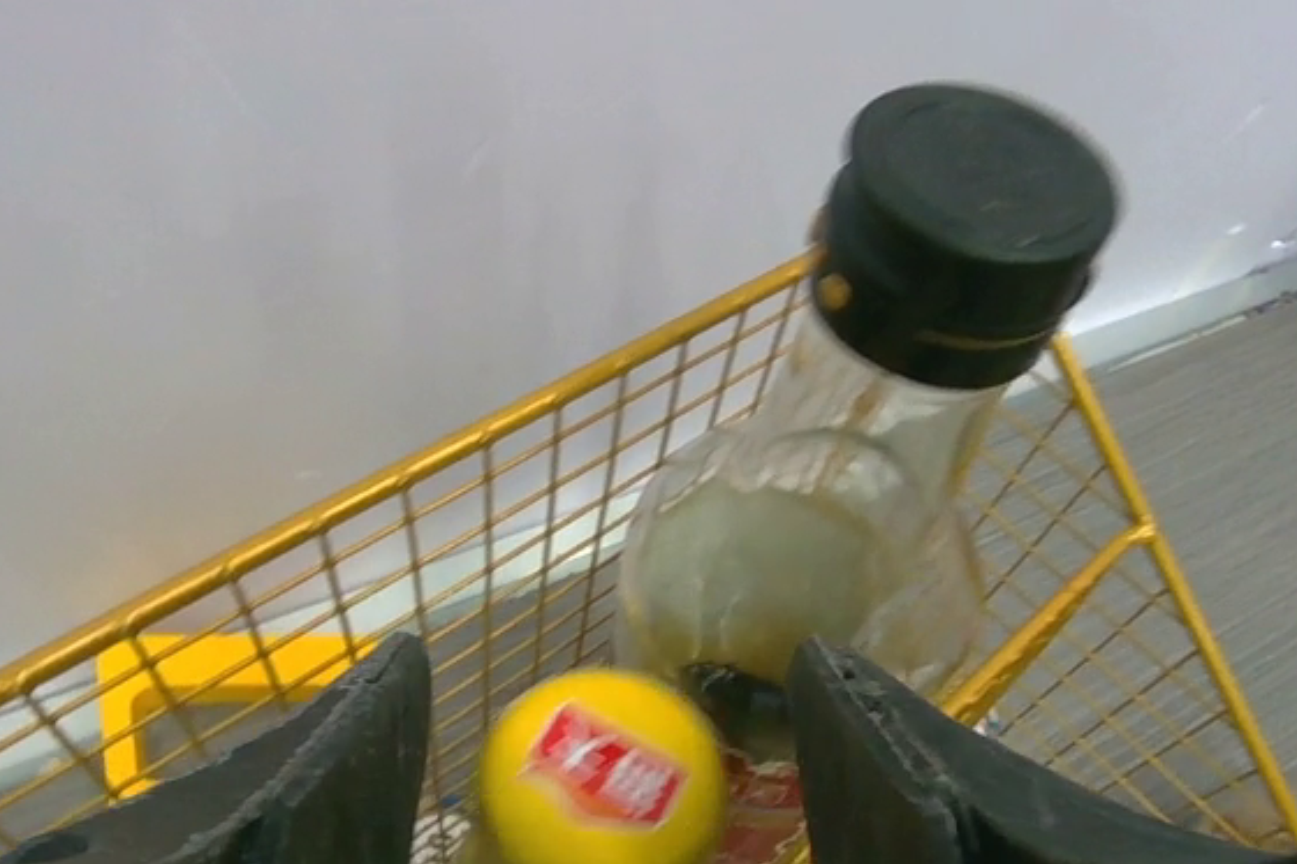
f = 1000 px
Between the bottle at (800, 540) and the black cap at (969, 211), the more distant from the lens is the bottle.
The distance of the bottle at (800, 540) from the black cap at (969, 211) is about 5.9 centimetres.
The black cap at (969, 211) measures 2.9 centimetres across.
